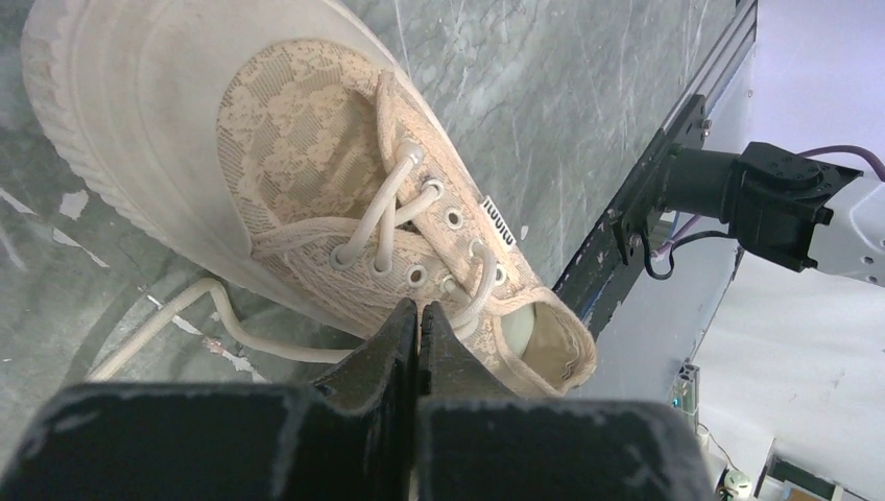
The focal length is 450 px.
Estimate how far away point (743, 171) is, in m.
0.39
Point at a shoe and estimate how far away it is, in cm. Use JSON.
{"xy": [235, 114], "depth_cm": 11.2}
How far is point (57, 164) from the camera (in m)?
0.13
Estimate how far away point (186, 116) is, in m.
0.10
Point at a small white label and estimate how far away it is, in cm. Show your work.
Location: (493, 213)
Opposite edges: (484, 200), (512, 247)
Size in pixels = √((512 − 484)² + (247 − 200)²) = 55 px
Physical size ≈ 2.3 cm
Distance from the camera = focal length × physical size ÷ size in pixels = 450 × 2.3 ÷ 55 = 18.8 cm
